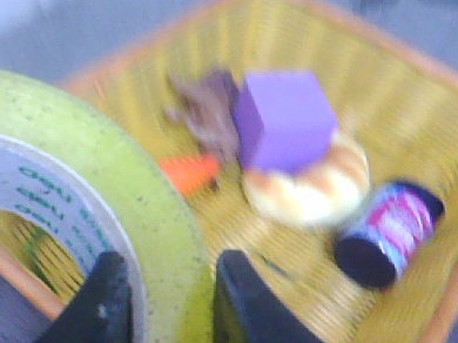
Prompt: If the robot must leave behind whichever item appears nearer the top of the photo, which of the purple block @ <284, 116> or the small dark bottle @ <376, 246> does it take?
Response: the small dark bottle

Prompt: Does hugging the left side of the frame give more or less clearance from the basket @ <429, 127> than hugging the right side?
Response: more

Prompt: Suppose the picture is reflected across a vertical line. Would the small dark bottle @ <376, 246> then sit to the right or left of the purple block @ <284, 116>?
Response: left

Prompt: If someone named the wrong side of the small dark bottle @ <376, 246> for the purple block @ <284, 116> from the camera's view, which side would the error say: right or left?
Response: right

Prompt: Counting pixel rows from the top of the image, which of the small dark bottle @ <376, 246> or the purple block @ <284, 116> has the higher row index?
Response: the small dark bottle

